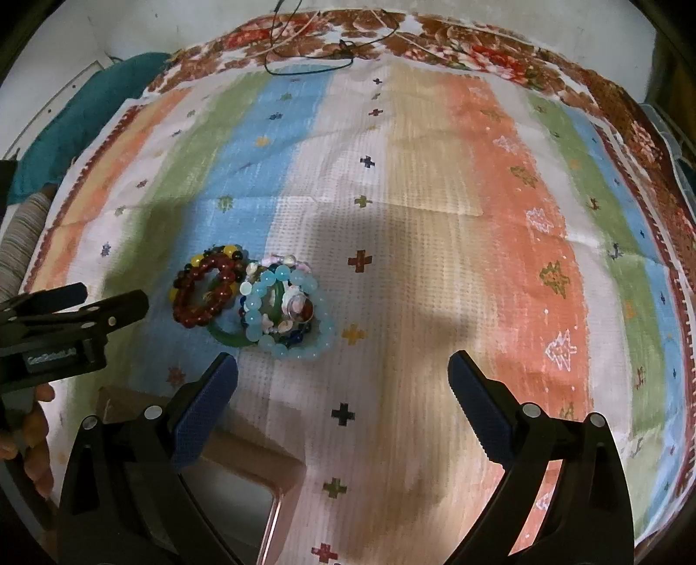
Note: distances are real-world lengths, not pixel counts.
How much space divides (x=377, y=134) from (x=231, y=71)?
0.472 metres

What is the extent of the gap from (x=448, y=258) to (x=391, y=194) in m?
0.080

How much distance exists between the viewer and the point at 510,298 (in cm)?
19.5

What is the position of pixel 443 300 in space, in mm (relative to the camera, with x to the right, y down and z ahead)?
(73, 12, 197)

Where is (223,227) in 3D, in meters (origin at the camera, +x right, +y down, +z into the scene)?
(-0.122, -0.055, 0.240)

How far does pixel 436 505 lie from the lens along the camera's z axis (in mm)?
131

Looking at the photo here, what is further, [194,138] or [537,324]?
[194,138]

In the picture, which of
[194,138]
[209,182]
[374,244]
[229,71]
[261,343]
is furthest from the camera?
[229,71]

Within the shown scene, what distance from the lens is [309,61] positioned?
16.44 inches

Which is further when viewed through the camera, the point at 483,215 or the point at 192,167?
the point at 192,167

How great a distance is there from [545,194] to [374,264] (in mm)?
237

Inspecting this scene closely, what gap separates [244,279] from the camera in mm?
206

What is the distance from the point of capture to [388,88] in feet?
1.098

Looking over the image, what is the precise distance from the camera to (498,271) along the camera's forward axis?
204mm

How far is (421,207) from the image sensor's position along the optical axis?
0.231 meters

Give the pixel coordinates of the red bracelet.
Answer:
(202, 289)

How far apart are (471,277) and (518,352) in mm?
74

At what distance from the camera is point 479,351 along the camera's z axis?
0.181 meters
